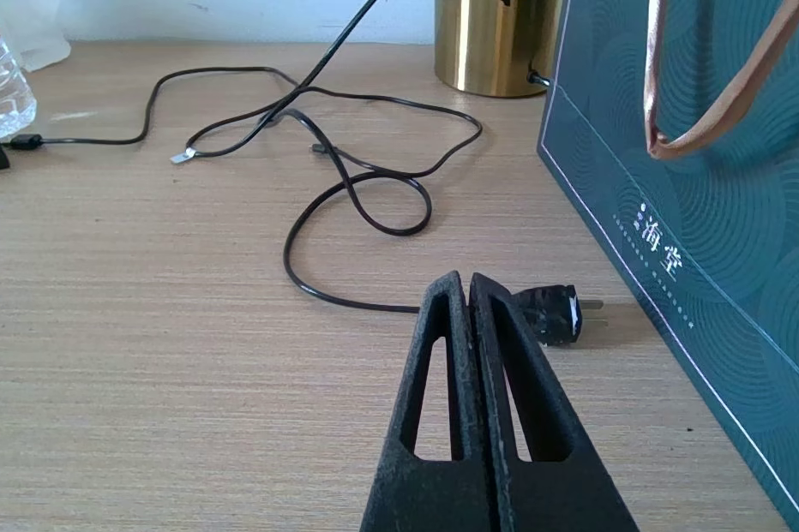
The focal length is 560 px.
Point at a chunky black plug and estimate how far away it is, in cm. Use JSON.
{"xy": [549, 313], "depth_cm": 28.5}
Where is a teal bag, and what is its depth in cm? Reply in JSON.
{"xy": [769, 257], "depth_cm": 21.0}
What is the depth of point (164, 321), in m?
0.303
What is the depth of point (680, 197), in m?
0.257
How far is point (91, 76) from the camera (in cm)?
50.2
